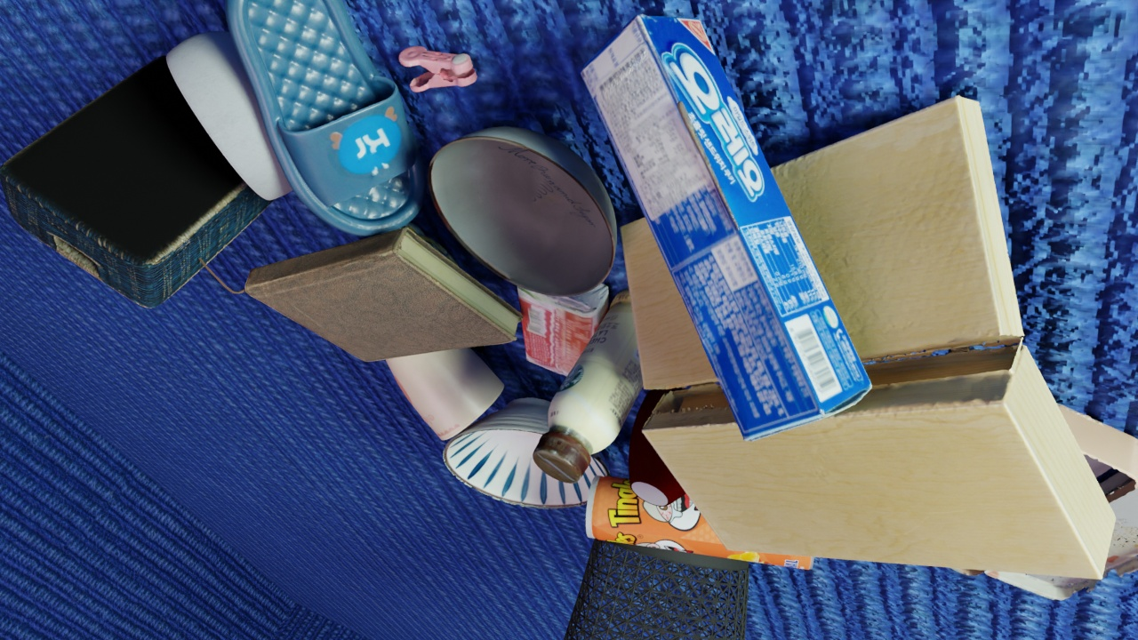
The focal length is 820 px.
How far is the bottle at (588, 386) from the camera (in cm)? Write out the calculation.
Edges: (632, 307), (535, 462)
Physical span across the line of sight ≈ 14.2 cm
Apparent span = √((632 − 535)² + (462 − 307)²) = 183 px
Depth = focal length × physical span / apparent span = 820 × 14.2 / 183 = 63.6 cm
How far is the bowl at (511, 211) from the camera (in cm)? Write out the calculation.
Edges: (436, 208), (613, 208)
Physical span across the line of sight ≈ 12.7 cm
Apparent span = 613 − 436 = 177 px
Depth = focal length × physical span / apparent span = 820 × 12.7 / 177 = 58.8 cm
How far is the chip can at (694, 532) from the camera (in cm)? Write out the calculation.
Edges: (586, 526), (813, 559)
Physical span across the line of sight ≈ 22.0 cm
Apparent span = √((813 − 586)² + (559 − 526)²) = 229 px
Depth = focal length × physical span / apparent span = 820 × 22.0 / 229 = 78.8 cm
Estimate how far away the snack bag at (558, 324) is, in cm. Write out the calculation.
Edges: (517, 293), (609, 293)
Physical span across the line of sight ≈ 8.1 cm
Apparent span = 609 − 517 = 92 px
Depth = focal length × physical span / apparent span = 820 × 8.1 / 92 = 72.2 cm
